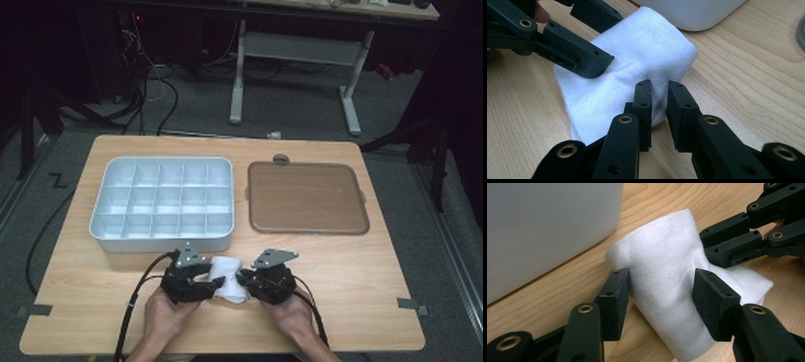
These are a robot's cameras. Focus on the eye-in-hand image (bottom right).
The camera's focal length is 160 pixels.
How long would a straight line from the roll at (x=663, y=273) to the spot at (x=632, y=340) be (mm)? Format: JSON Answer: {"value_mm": 77}
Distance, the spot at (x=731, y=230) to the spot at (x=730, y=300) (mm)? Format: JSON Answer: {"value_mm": 143}
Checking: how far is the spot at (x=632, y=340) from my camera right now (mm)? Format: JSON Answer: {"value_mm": 162}
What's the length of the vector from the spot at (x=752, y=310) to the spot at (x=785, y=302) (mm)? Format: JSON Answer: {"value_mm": 225}
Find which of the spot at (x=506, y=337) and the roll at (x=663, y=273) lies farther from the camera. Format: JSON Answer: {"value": "roll at (x=663, y=273)"}
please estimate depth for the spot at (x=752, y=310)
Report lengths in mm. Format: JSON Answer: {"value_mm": 69}
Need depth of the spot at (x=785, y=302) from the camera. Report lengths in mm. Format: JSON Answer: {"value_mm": 232}
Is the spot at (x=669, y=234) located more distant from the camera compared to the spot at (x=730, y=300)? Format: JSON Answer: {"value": true}
